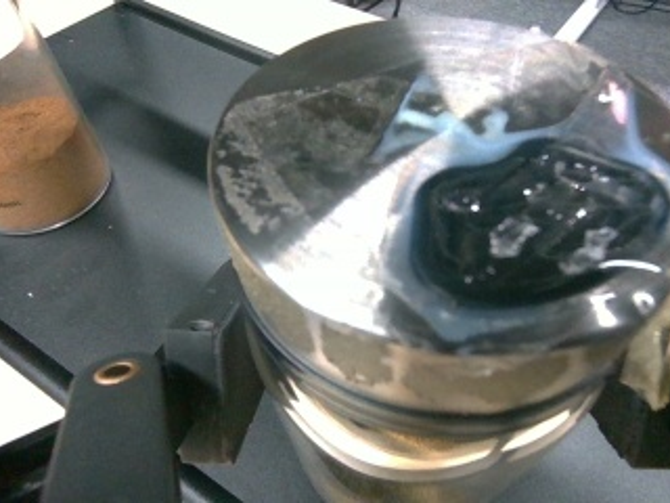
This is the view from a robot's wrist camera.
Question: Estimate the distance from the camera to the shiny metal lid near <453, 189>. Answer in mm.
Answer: About 55mm.

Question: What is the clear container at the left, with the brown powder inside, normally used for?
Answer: It is used for storing dry goods such as powders.

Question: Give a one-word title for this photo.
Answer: Canister

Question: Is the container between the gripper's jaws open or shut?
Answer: It is shut, with its lid on.

